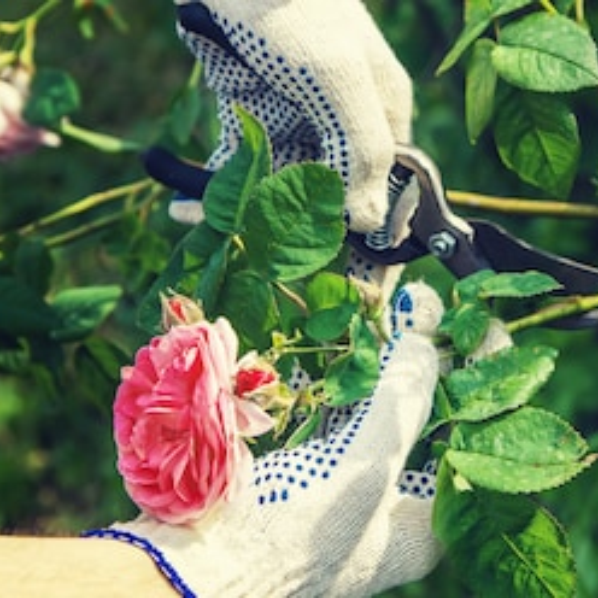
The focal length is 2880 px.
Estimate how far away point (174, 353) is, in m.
1.086
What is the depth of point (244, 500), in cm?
111.2
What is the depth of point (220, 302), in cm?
117.2
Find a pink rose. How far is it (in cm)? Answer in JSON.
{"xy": [184, 423], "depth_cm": 109.0}
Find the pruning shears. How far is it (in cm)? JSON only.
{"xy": [428, 232], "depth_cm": 124.5}
